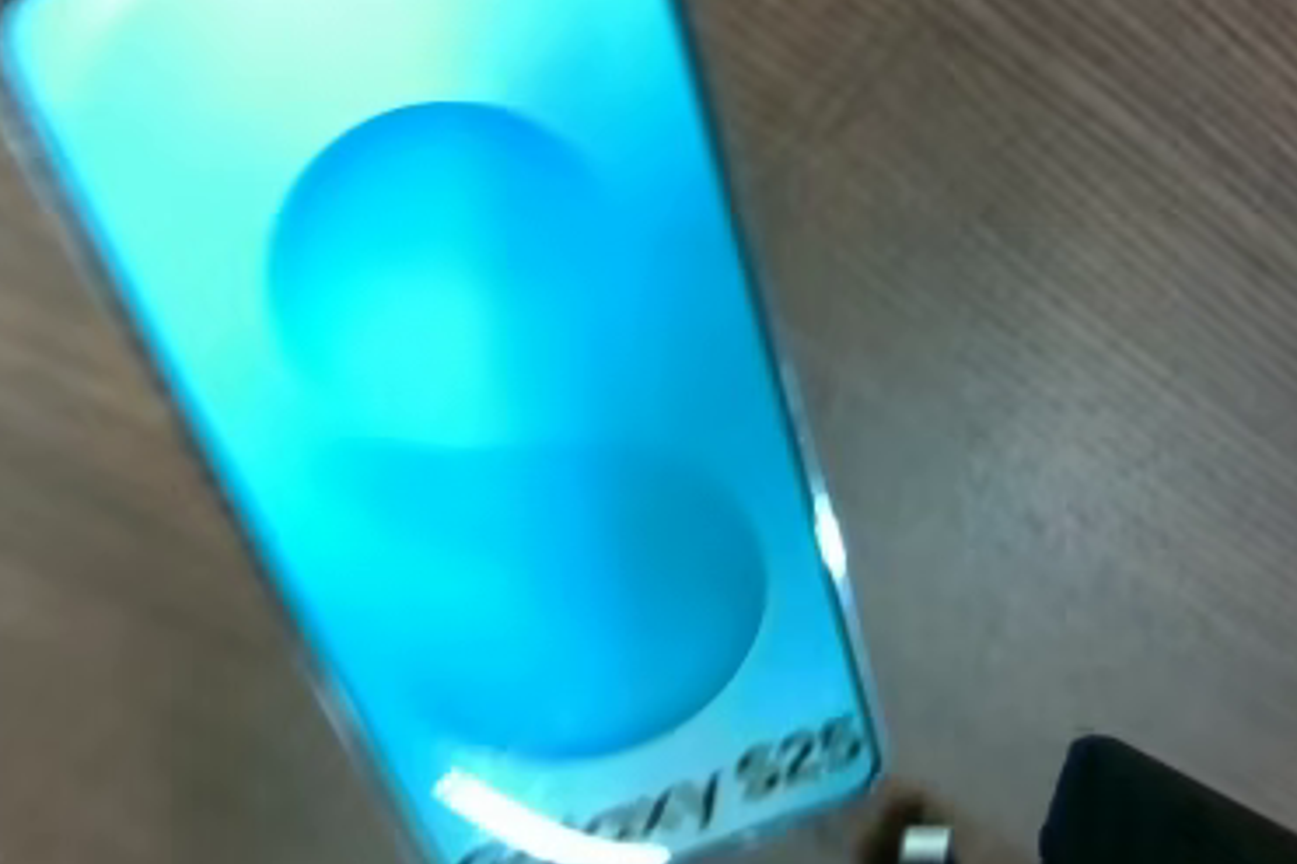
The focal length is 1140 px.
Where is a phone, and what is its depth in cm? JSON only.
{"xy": [347, 75], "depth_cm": 11.7}
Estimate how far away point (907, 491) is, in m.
0.16
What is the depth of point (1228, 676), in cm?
18.3
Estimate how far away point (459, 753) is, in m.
0.15
